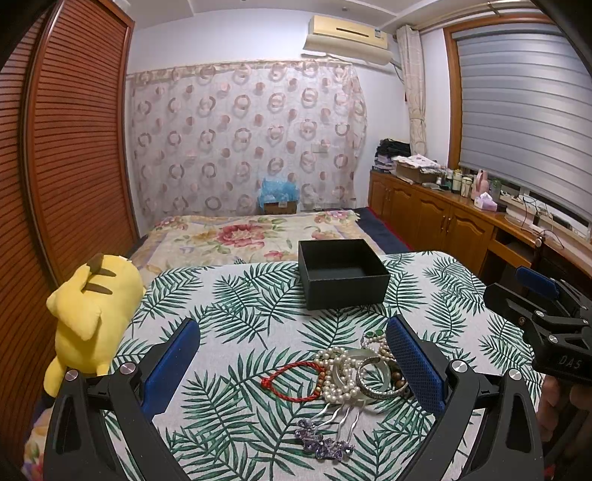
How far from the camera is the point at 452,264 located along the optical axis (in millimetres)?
460

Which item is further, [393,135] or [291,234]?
[393,135]

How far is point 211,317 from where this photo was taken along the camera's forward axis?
12.52 inches

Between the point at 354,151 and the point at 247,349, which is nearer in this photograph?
the point at 247,349

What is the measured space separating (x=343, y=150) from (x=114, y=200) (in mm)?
2000

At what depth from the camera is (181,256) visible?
1.011m

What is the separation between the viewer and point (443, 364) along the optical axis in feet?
0.210

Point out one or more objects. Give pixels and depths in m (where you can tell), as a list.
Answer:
- bed (248,234): 1.292 m
- silver bangle (377,381)
- red cord bracelet (292,381)
- purple-flowered hair comb (326,443): 0.149 m
- yellow plush toy (92,309)

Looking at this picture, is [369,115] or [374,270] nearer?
[374,270]

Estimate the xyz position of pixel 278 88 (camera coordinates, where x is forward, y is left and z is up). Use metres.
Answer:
(1.833, 0.158, 1.425)

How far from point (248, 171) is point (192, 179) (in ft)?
1.775

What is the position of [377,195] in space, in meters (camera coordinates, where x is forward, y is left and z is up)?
(2.281, -0.838, 0.471)

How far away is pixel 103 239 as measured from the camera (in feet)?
2.652

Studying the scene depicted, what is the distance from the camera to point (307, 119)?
2008mm

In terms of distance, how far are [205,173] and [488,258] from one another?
7.718 ft

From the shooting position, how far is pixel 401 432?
0.515 ft

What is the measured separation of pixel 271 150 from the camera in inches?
81.73

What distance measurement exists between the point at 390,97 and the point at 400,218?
137.6cm
